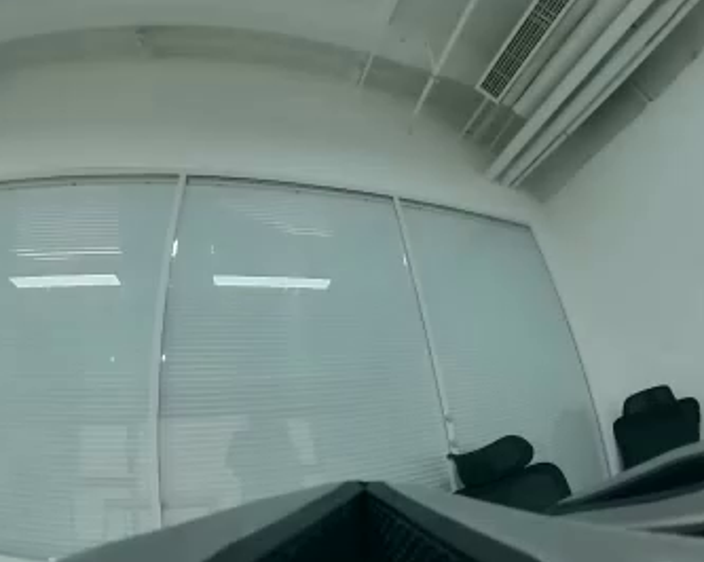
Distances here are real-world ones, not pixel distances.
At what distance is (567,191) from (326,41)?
188.3cm

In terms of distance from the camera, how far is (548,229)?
2089 millimetres

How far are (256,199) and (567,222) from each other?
196.2 cm

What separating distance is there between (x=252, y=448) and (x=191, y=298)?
57.7cm

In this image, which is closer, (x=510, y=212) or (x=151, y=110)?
(x=151, y=110)

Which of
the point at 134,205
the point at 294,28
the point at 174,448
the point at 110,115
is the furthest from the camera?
the point at 294,28

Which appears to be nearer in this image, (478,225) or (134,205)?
(134,205)

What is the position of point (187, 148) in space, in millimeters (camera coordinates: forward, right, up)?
(1445, -804, 665)

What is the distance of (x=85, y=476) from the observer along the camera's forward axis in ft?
2.289

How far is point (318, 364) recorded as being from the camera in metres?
1.123

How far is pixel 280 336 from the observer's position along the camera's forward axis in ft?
3.718

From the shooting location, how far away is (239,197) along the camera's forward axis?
4.579ft

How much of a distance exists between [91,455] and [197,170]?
4.011 feet

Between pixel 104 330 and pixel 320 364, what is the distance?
77.8cm

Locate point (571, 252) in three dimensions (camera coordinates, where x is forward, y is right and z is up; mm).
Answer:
(1873, 1448, 220)

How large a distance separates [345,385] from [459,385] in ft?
1.652

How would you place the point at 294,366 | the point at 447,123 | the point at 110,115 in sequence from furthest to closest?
the point at 447,123
the point at 110,115
the point at 294,366

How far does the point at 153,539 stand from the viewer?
0.054m

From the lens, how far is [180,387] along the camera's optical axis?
0.938m

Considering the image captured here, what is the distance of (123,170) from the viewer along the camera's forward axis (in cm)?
125.7

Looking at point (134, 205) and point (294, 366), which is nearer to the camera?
point (294, 366)

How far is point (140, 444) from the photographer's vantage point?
0.805 meters

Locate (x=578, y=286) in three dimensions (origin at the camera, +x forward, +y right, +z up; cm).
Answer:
(178.5, 143.9, -0.3)
